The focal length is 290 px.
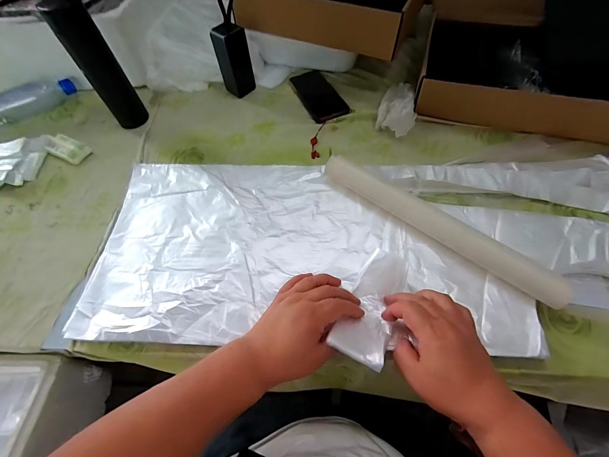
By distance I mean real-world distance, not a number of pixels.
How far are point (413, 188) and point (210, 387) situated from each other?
412mm

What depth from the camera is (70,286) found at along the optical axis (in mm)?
444

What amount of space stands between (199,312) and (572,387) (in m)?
0.608

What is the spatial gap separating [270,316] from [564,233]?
1.406 feet

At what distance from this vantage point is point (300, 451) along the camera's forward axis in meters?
0.323

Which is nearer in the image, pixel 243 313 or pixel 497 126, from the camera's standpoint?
pixel 243 313

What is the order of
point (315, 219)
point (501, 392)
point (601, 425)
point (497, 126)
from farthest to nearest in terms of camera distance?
point (601, 425) → point (497, 126) → point (315, 219) → point (501, 392)

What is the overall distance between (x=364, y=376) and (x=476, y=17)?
77.3 centimetres

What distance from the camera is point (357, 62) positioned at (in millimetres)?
704

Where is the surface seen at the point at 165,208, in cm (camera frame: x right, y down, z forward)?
(-23.6, -3.4, 49.0)

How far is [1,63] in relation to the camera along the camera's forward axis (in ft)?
2.320

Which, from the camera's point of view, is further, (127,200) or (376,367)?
(127,200)

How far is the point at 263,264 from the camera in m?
0.422

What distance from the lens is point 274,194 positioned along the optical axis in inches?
19.21

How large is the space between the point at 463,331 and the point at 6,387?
0.712 metres

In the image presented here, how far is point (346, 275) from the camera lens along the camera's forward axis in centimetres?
41.1

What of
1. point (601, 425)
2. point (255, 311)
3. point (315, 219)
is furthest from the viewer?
point (601, 425)

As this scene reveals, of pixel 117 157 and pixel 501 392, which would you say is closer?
pixel 501 392

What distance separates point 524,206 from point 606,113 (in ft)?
0.696

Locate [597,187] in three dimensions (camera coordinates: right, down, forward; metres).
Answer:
(0.470, -0.066, 0.462)

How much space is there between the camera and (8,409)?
1.516ft

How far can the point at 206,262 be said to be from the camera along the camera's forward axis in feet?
1.409

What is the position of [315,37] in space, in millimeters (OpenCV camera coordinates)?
(24, -428, 645)
